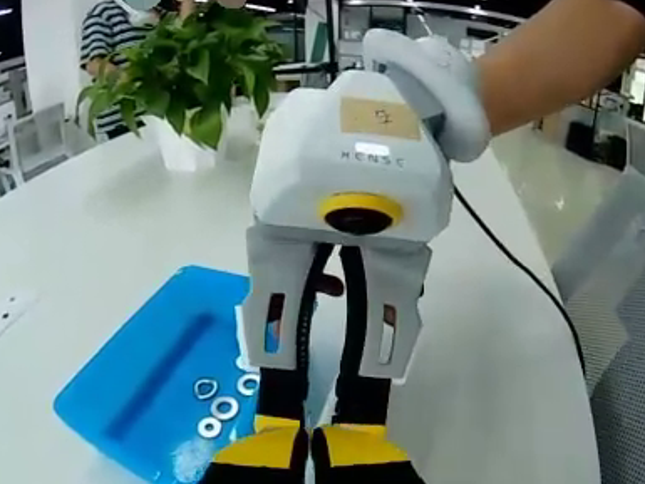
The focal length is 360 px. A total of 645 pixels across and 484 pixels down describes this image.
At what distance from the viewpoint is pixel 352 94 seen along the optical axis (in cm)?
10.8

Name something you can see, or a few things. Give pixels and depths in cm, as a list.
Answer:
- container [141,386]: 22.6 cm

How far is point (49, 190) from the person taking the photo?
2.128ft

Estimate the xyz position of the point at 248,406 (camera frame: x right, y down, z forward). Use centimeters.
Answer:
(-5.1, 11.4, 22.3)

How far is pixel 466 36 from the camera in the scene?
16.710 ft

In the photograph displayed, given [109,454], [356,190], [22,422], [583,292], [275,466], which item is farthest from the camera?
[583,292]

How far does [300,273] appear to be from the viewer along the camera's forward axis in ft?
0.520

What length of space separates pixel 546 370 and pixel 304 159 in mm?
277

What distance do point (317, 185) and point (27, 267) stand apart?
1.638 ft

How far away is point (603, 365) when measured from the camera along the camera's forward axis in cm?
25.3

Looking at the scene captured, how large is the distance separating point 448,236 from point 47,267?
54.1 centimetres

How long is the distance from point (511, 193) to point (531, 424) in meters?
0.481

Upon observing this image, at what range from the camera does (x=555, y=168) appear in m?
3.563

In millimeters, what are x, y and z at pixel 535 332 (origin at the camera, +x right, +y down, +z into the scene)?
(204, 82, 285)

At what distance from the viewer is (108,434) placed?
18.6cm

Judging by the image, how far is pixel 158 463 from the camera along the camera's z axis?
6.97 inches

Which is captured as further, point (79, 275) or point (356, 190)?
point (79, 275)

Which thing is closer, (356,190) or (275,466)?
(275,466)
